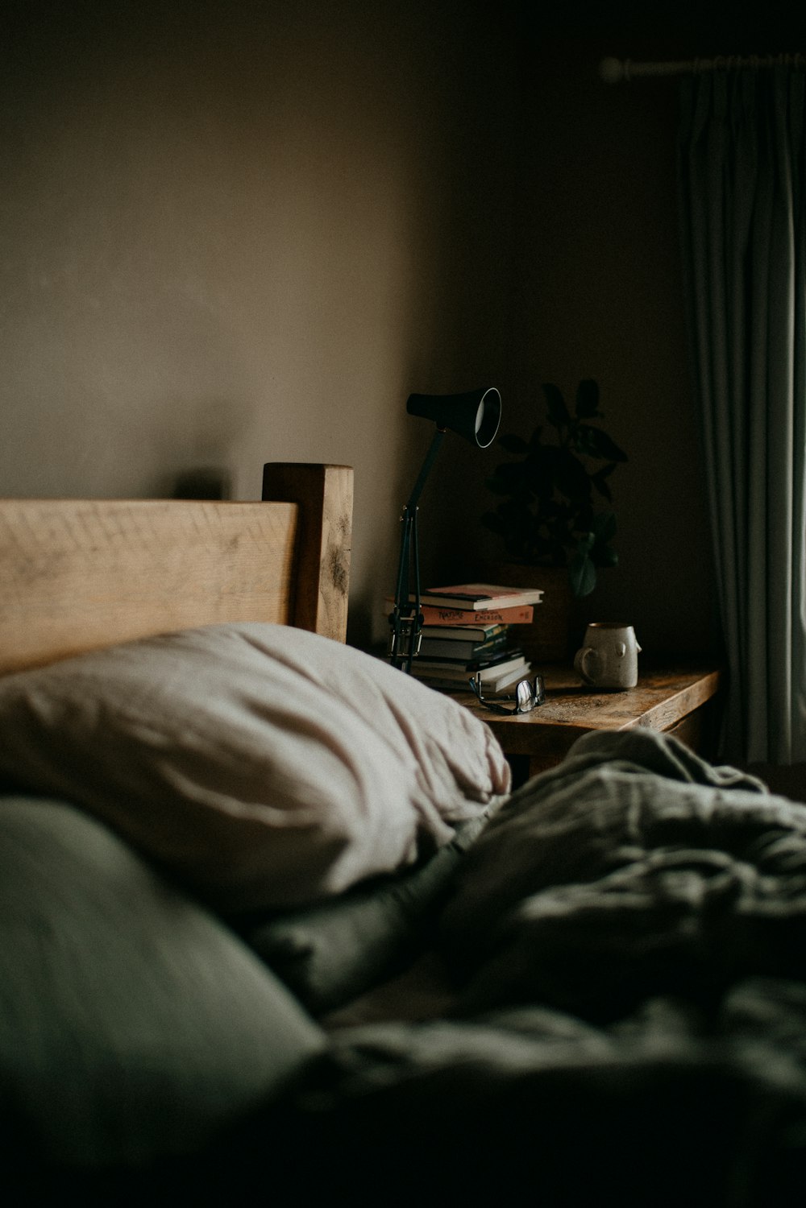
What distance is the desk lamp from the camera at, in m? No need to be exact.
2.9 m
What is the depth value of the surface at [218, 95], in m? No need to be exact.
2.6 m
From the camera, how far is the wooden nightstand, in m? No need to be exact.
2.8 m
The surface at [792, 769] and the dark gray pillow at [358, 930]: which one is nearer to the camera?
the dark gray pillow at [358, 930]
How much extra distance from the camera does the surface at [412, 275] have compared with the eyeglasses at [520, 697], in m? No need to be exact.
0.5 m
